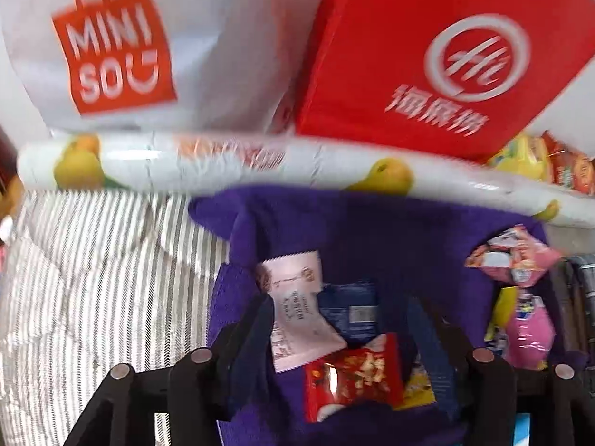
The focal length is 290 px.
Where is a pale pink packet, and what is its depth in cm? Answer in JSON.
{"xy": [303, 336], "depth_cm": 17.6}
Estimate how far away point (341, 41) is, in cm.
16.9
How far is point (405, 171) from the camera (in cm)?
22.5
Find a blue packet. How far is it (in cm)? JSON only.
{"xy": [348, 306], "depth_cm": 20.3}
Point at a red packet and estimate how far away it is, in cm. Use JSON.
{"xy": [340, 379], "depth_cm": 17.3}
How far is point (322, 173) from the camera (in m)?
0.21
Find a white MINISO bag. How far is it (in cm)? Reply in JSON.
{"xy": [150, 13], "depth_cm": 9.9}
